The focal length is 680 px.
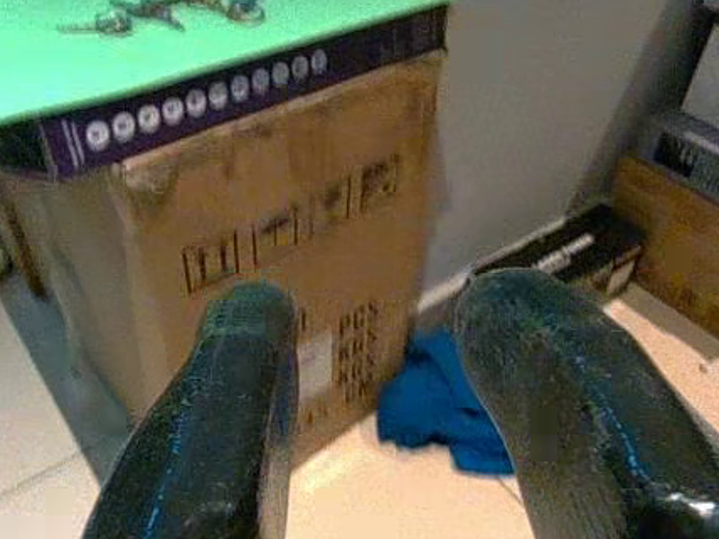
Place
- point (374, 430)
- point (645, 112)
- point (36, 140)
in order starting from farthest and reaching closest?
point (645, 112), point (374, 430), point (36, 140)

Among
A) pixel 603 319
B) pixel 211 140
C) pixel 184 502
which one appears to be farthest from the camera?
pixel 211 140

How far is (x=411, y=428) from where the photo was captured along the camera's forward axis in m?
0.869

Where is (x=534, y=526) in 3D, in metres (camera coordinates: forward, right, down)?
(0.087, 0.022, 0.032)

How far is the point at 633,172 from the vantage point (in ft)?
3.416

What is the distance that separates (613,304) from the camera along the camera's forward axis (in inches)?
42.92

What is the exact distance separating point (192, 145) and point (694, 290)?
0.848m

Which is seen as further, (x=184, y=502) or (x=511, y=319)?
(x=511, y=319)

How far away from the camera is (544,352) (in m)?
0.078

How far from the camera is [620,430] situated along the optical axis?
0.213ft

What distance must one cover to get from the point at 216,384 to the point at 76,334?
0.874 meters

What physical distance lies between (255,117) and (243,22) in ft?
0.228

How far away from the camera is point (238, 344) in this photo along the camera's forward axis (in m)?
0.077

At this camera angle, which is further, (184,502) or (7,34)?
(7,34)

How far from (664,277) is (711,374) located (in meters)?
0.165

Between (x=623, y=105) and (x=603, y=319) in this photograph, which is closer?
(x=603, y=319)

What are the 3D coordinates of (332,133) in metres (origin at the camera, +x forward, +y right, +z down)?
(0.562, -0.023, -0.111)

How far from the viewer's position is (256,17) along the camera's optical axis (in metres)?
0.506

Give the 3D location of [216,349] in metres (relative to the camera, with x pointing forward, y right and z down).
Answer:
(0.077, -0.016, 0.009)

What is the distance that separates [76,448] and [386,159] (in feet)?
1.807

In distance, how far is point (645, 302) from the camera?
3.585 ft

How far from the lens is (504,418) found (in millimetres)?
93

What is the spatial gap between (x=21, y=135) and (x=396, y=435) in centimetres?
60.5
